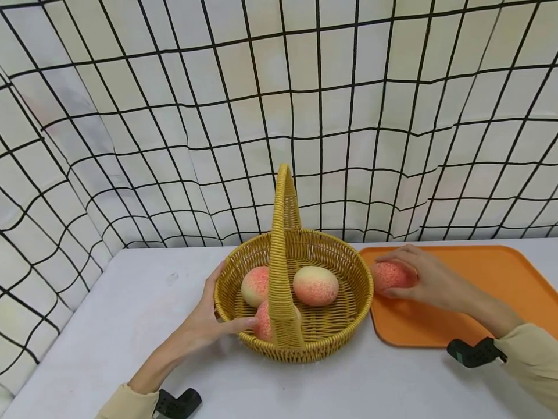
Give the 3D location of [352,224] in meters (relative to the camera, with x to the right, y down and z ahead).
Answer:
(0.166, 0.037, 0.645)

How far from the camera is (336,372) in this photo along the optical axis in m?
0.413

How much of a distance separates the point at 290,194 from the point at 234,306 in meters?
0.240

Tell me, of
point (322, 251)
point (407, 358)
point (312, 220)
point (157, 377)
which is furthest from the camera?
point (312, 220)

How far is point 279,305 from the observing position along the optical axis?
28.8cm

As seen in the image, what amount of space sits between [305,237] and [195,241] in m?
0.293

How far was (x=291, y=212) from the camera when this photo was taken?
52.3cm

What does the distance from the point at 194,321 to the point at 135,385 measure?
0.100 metres

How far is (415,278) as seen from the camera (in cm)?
45.9

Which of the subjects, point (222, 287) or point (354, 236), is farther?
point (354, 236)

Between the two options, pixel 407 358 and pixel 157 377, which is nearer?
pixel 157 377

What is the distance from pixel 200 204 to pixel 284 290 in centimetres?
39.2

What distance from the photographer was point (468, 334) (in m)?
0.430

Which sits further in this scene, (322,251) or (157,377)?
(322,251)

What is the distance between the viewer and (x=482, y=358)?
0.360 m

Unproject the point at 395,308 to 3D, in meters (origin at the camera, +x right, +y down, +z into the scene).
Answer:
(0.196, 0.186, 0.485)

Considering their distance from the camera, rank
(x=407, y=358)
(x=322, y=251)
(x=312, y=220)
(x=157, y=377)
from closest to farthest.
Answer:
(x=157, y=377)
(x=407, y=358)
(x=322, y=251)
(x=312, y=220)

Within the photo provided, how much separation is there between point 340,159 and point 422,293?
0.285 metres

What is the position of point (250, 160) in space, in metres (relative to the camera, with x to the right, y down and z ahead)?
(-0.055, -0.106, 0.547)

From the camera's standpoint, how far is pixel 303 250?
1.905ft

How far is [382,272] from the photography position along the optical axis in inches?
18.76

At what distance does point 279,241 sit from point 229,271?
0.839 ft

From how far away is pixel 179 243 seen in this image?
0.701 metres
